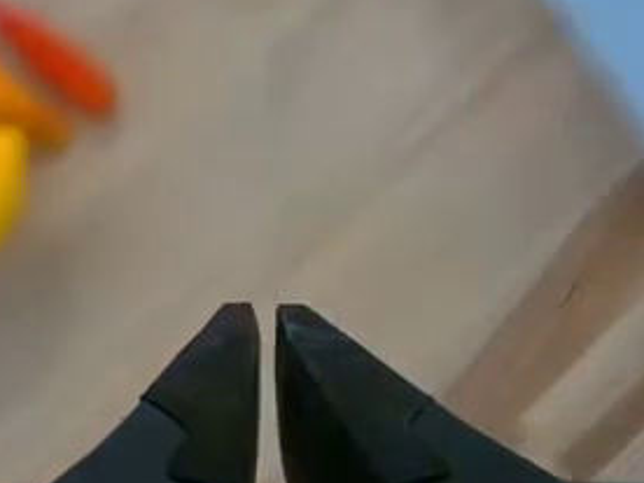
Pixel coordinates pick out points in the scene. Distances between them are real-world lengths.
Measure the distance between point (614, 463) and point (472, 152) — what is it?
0.145m

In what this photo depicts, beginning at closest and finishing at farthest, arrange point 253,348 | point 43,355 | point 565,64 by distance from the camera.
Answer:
point 253,348 < point 43,355 < point 565,64

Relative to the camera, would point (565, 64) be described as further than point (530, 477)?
Yes

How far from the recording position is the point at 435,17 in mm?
297

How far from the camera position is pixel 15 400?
257mm

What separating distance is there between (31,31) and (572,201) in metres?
0.220

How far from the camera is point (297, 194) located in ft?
0.934

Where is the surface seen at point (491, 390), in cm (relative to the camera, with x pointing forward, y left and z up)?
(31.8, -6.6, -5.9)

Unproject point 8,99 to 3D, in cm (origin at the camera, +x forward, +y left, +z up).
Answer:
(23.8, 10.5, 4.7)

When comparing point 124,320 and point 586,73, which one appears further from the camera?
point 586,73

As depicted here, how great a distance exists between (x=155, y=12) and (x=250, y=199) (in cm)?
7.6

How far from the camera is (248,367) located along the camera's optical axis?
0.083m

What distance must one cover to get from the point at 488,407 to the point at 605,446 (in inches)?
2.25

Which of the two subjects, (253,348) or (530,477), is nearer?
(530,477)

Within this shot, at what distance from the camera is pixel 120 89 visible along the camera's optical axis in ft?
0.852

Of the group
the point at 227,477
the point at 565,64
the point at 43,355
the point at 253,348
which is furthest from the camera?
the point at 565,64

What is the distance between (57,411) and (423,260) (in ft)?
0.490

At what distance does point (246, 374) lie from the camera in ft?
0.268

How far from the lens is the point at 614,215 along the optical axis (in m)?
0.329

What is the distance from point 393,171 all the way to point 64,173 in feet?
0.406

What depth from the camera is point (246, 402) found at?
7.5 cm

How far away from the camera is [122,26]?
0.258 metres

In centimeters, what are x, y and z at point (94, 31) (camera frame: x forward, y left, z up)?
(25.5, 8.0, 7.4)
